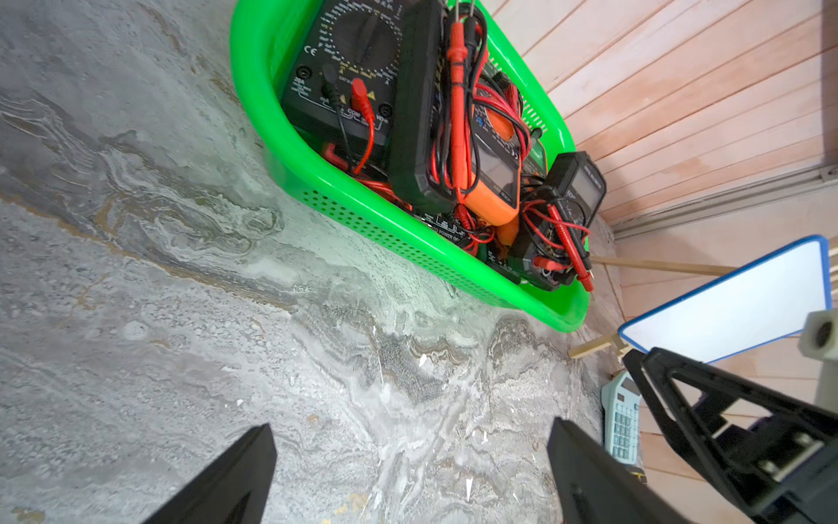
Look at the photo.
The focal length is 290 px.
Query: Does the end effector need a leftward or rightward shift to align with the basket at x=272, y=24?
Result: left
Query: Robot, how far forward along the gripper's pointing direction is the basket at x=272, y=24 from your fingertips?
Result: About 0.126m.
